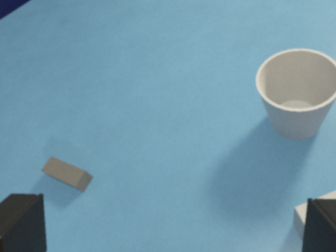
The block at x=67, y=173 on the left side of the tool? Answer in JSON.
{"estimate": true}
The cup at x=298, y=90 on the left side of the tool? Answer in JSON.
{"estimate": false}
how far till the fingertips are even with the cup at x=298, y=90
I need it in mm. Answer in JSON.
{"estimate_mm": 280}
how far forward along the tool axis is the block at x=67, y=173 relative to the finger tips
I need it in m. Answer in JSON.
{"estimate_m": 0.281}
